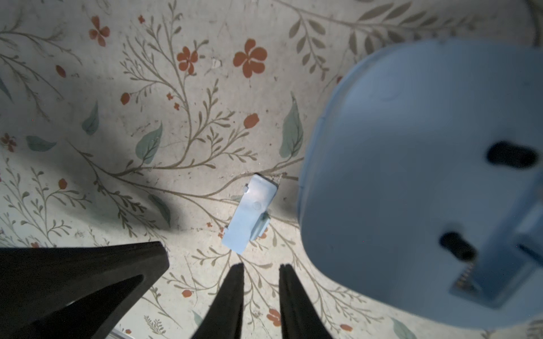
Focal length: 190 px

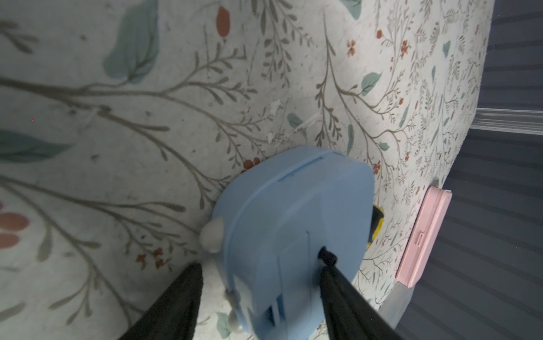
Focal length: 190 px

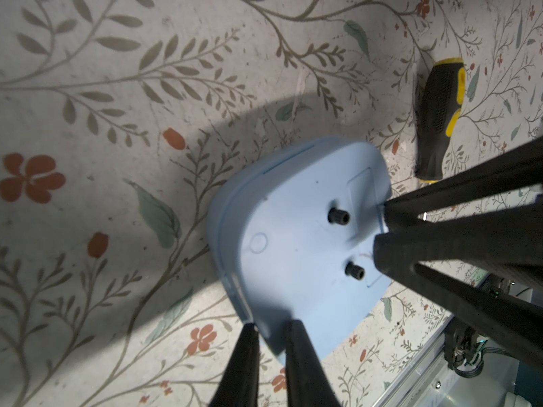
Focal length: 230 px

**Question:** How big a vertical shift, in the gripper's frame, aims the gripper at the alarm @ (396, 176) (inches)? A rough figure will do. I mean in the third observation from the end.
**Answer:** up by 2

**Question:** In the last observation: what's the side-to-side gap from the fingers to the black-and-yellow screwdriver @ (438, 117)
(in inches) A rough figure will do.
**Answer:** right by 5

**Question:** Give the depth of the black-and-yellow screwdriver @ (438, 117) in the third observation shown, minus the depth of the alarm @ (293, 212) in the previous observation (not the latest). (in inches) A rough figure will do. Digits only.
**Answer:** 4

